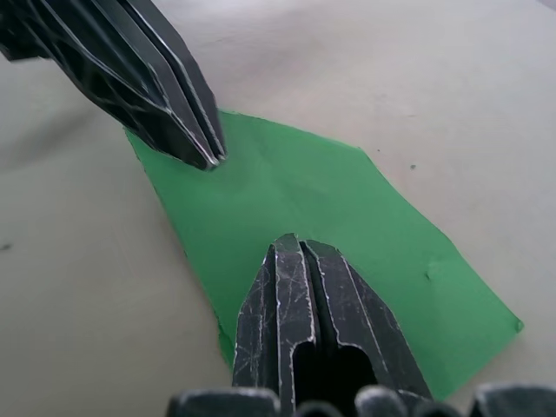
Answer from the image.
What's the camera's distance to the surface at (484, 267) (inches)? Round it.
About 4 in
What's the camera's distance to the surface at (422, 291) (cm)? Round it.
About 10 cm
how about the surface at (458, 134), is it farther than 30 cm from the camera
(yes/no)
No
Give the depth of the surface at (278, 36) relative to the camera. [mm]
About 181 mm
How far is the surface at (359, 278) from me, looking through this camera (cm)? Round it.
About 7 cm
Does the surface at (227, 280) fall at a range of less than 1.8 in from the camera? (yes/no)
No
